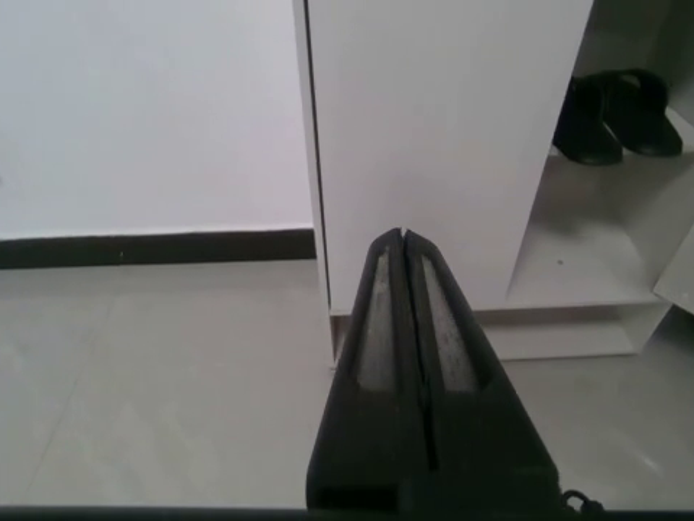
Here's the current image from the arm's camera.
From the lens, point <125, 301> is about 0.716 metres away.
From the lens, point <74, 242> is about 0.727 metres away.
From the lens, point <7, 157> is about 0.644 metres away.
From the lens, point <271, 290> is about 0.729 metres away.
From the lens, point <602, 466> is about 0.549 metres away.
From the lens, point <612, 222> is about 0.626 metres away.
